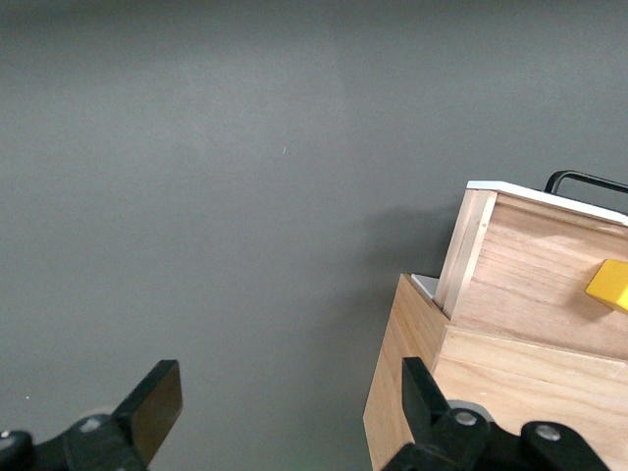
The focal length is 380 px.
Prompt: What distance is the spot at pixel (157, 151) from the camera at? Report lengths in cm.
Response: Estimated at 54.9 centimeters.

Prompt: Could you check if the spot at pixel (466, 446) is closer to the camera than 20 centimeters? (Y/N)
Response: Y

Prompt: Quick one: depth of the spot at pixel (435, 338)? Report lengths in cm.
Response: I'd estimate 40.3 centimeters.

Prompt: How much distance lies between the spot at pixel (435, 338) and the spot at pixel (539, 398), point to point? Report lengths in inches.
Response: Close to 4.9 inches.

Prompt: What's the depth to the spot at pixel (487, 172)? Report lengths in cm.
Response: The spot at pixel (487, 172) sits about 55.7 centimeters away.

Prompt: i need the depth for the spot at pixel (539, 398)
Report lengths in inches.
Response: Depth: 15.5 inches.

